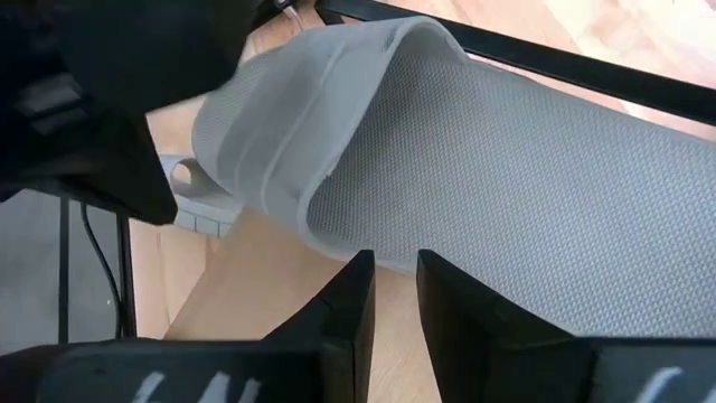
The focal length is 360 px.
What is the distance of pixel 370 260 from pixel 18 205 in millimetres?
2768

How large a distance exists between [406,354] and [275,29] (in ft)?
1.410

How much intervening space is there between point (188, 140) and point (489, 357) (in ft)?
1.582

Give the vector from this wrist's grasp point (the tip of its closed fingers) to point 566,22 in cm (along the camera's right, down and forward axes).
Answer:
(17.2, -18.0, 21.4)

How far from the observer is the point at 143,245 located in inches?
17.49

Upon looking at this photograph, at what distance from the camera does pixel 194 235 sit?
16.44 inches

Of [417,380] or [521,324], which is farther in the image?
[417,380]

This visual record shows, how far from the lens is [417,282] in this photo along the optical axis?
0.103m

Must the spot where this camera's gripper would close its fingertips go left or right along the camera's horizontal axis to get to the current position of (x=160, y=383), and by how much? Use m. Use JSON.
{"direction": "left", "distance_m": 0.031}

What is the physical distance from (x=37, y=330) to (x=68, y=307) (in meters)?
0.213

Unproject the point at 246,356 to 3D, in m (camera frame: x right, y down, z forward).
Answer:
(-0.011, 0.015, 0.035)

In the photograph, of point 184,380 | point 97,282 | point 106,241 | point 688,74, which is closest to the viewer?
point 184,380

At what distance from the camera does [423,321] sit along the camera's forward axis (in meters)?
0.097

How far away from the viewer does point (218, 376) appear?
0.036 m

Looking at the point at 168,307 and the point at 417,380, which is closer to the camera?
the point at 417,380

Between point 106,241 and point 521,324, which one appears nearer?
point 521,324

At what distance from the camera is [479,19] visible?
1.168ft

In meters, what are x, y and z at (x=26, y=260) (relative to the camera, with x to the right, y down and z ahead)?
(-1.768, 0.300, 1.885)

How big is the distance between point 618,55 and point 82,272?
7.000ft

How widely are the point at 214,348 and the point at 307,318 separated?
0.101 feet

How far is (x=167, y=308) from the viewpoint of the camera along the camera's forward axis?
404mm

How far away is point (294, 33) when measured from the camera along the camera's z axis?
1.445ft

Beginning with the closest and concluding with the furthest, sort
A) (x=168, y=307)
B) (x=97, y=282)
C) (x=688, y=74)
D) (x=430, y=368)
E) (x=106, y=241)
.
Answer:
1. (x=430, y=368)
2. (x=688, y=74)
3. (x=168, y=307)
4. (x=106, y=241)
5. (x=97, y=282)

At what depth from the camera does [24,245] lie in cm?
192.6

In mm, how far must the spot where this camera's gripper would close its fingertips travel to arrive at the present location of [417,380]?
73

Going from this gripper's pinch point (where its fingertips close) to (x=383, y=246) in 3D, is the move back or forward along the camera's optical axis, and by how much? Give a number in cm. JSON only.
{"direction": "forward", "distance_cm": 4.7}

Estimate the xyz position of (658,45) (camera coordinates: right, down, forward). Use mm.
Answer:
(238, -127, 290)
